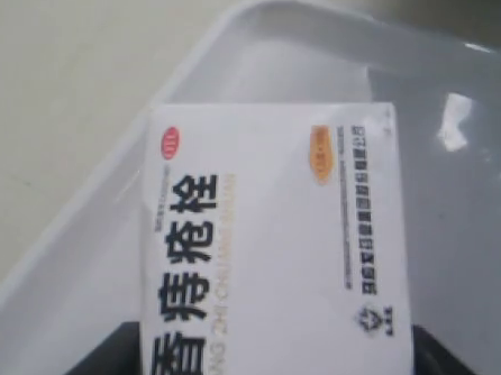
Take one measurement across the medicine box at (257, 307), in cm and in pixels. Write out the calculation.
Actual size ≈ 4.9 cm
Endpoints: (143, 307), (409, 307)
Apparent size = 409 - 143 = 266 px
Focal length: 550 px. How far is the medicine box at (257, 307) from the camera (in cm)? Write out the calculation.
Depth = focal length × actual size / apparent size = 550 × 4.9 / 266 = 10.1 cm
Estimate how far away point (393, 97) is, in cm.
22.5
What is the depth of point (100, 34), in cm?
25.8
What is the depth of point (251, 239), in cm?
10.5
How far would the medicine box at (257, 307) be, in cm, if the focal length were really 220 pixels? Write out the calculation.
Depth = focal length × actual size / apparent size = 220 × 4.9 / 266 = 4.1 cm
